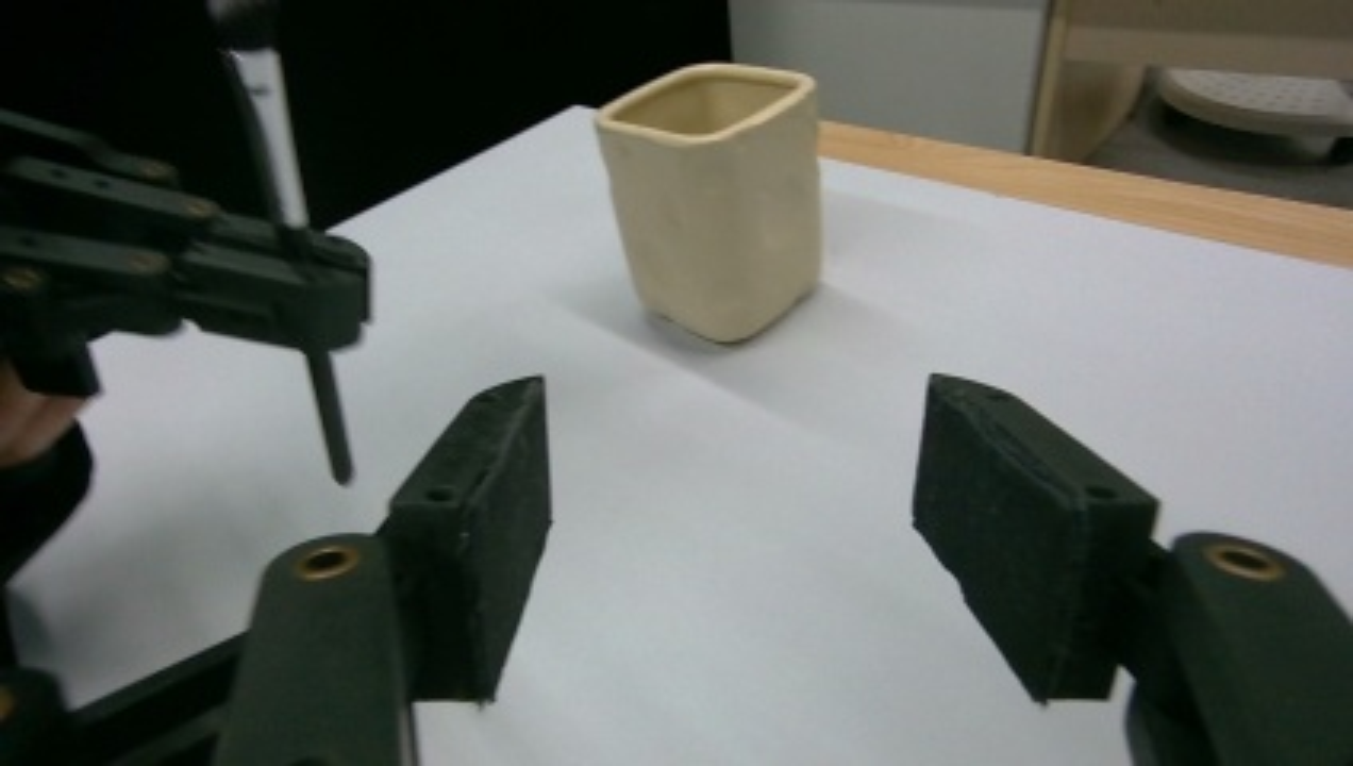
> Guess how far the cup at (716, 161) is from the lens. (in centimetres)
It's roughly 27.5 centimetres from the lens.
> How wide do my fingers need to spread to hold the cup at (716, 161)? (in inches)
I'd say 3.7 inches.
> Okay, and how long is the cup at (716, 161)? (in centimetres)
It's 13.5 centimetres long.
